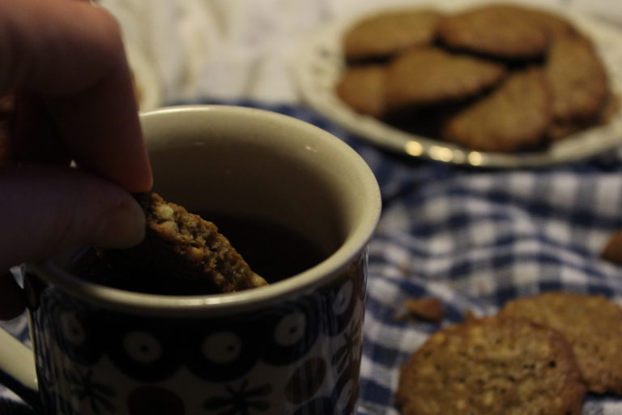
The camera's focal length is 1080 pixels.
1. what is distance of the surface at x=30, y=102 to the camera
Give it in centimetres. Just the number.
26
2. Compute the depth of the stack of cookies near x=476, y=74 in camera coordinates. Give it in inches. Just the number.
22
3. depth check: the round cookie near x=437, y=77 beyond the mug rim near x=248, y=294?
Yes.
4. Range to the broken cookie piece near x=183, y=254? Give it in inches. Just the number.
10
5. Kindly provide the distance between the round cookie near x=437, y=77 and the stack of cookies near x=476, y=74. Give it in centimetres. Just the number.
2
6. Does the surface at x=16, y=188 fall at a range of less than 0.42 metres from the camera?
Yes.
